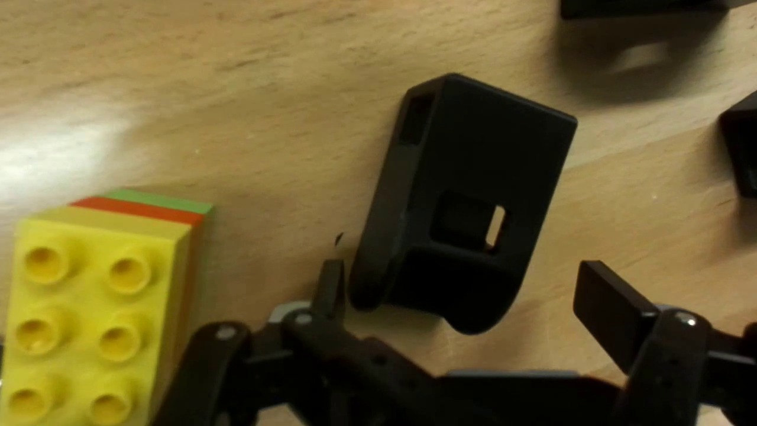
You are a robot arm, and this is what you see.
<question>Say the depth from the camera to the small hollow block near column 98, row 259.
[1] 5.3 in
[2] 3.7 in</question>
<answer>2</answer>
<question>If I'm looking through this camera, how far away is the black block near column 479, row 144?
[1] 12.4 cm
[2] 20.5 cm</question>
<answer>1</answer>
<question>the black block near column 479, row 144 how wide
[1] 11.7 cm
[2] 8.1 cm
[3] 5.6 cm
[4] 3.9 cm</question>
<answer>3</answer>
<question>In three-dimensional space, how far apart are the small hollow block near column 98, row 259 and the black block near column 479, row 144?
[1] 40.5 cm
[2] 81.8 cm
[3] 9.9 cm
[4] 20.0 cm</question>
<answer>3</answer>
